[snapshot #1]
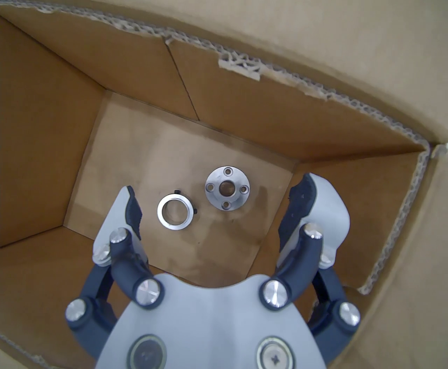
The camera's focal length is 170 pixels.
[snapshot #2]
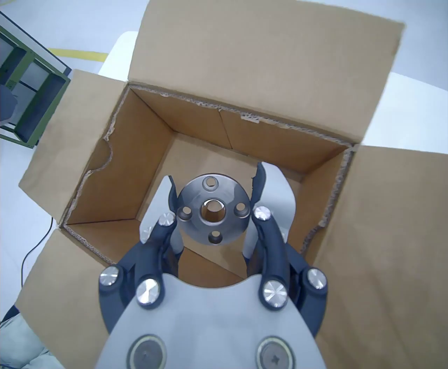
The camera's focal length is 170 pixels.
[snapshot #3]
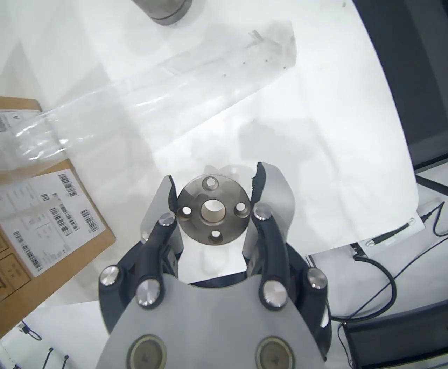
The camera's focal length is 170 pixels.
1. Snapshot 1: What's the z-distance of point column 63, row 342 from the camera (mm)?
About 115 millimeters.
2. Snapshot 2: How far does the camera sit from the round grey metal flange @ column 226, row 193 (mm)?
About 113 millimeters.
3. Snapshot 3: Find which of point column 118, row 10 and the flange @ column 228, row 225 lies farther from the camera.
Point column 118, row 10.
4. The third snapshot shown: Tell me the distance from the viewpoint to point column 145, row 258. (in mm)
About 68 millimeters.
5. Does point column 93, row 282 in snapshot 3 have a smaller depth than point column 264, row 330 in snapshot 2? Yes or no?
No.
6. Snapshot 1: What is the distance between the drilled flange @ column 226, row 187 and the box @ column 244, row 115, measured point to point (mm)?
About 95 millimeters.
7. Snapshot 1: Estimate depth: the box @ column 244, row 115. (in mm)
About 140 millimeters.
